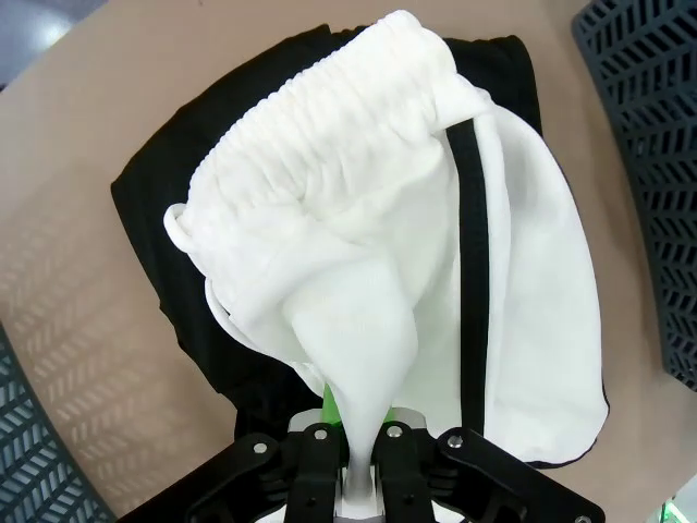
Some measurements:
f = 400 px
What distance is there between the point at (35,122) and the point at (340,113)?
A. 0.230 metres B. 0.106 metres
A.
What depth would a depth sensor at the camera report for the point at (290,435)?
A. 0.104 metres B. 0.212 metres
A.
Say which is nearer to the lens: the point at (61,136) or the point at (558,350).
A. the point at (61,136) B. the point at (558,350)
B.
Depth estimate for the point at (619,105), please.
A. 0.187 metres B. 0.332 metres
A.
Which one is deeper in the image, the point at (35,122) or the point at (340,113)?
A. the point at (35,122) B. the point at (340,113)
A.
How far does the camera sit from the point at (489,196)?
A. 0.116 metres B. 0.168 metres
A.
